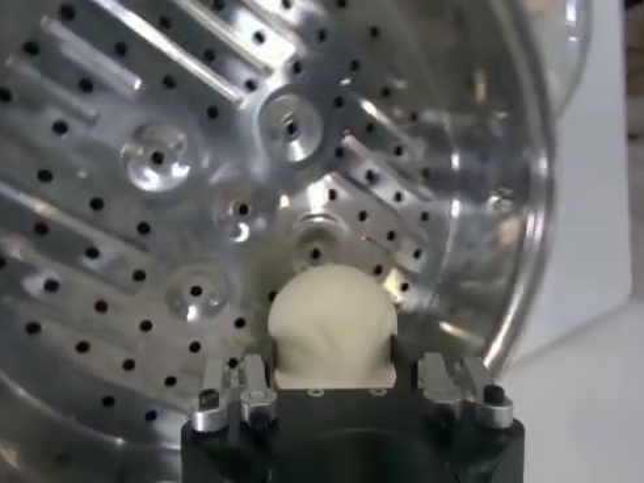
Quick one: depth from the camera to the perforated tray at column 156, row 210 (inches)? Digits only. 8.7
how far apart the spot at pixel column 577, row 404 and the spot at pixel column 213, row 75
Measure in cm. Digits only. 50.3
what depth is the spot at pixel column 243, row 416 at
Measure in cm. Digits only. 14.6
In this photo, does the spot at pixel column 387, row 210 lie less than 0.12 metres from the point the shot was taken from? No
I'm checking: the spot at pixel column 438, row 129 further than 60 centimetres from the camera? No
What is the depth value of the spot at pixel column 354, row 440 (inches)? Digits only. 5.2
